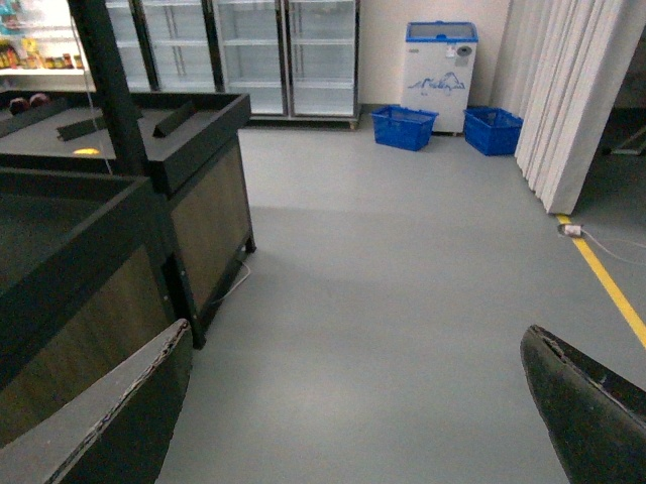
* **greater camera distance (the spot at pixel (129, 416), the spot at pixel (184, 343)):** The spot at pixel (184, 343).
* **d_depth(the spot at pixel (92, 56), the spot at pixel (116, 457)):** 76.6 cm.
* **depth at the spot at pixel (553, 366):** 8.7 cm.
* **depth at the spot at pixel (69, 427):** 6.5 cm.
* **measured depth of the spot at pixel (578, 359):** 8.3 cm.
